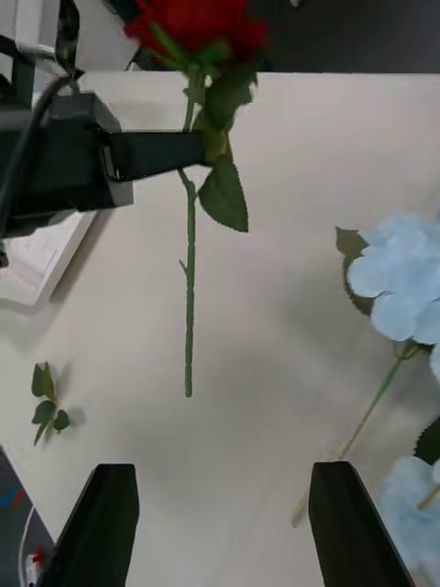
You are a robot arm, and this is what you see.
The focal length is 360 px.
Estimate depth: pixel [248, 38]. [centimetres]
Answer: 21.2
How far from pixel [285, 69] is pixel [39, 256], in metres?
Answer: 1.369
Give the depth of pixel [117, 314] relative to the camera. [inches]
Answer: 21.3
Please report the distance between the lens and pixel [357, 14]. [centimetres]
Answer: 140.8
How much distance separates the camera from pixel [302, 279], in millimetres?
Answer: 403
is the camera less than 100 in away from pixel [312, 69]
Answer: yes
